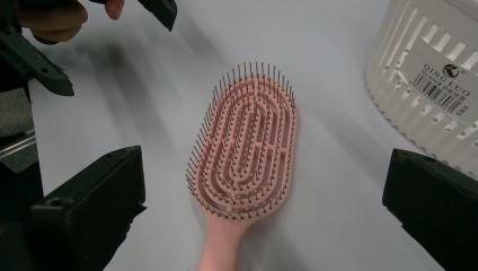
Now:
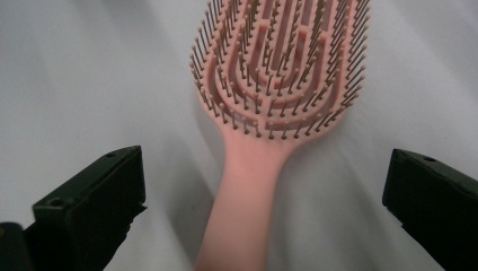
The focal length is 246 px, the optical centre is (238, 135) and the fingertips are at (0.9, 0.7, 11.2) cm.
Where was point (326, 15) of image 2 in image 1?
[271, 134]
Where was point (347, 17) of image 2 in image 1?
[286, 134]
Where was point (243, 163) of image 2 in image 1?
[217, 236]
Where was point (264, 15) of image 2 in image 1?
[233, 136]
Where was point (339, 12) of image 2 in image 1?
[281, 132]
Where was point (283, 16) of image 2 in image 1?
[245, 137]
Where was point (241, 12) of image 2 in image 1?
[220, 135]
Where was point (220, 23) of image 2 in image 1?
[206, 141]
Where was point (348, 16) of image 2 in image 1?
[287, 133]
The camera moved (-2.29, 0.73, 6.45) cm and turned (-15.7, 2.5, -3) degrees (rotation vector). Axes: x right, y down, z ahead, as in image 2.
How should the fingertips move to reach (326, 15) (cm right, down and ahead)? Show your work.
Same point in image 1: (271, 134)
Lens distortion: small
With the camera's turn undone = (271, 134) rotated by (15.7, -2.5, 3) degrees = (263, 67)
Disparity in x = 263 - 326 = -63 px
Pixels from centre = 263 - 238 = 25 px
Depth = (focal length * move right - pixels from centre * move ahead) / disparity = (246 * (-2.29) - 25 * 6.45) / (-63) = (-563.34 - 161.25) / (-63) = -724.59 / (-63) = 11.5 cm
Right of the camera = (x - centre x) * depth / focal length = (326 - 238) * 11.5 / 246 = 4.1 cm
Down from the camera = (y - centre y) * depth / focal length = (15 - 135) * 11.5 / 246 = -5.6 cm
Offset = (right, down, depth) - fingertips = (4.1, -5.6, 11.5) - (0.9, 0.7, 11.2) = (3.2, -6.3, 0.3) cm
Between the fingers? no
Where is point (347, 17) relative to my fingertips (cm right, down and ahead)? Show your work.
Same point in image 1: (286, 134)
Lens distortion: small
With the camera's turn undone = (286, 134) rotated by (15.7, -2.5, 3) degrees = (278, 67)
Disparity in x = 278 - 347 = -69 px
Pixels from centre = 278 - 238 = 40 px
Depth = (focal length * move right - pixels from centre * move ahead) / disparity = (246 * (-2.29) - 40 * 6.45) / (-69) = (-563.34 - 258) / (-69) = -821.34 / (-69) = 11.9 cm
Right of the camera = (x - centre x) * depth / focal length = (347 - 238) * 11.9 / 246 = 5.3 cm
Down from the camera = (y - centre y) * depth / focal length = (17 - 135) * 11.9 / 246 = -5.7 cm
Offset = (right, down, depth) - fingertips = (5.3, -5.7, 11.9) - (0.9, 0.7, 11.2) = (4.4, -6.4, 0.7) cm
Between the fingers? no
